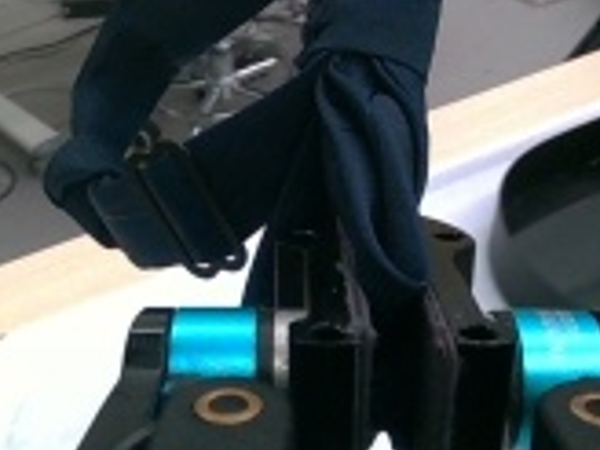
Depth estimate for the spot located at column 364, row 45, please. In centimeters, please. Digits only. 9.9
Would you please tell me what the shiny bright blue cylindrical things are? They look like metallic blue parts of the robot's gripper.
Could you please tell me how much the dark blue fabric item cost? Sorry, the photo can't show that.
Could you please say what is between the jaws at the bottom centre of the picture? Dark navy fabric, possibly a bow tie.
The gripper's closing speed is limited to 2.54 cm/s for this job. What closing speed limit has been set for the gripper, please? 2.54 cm/s.
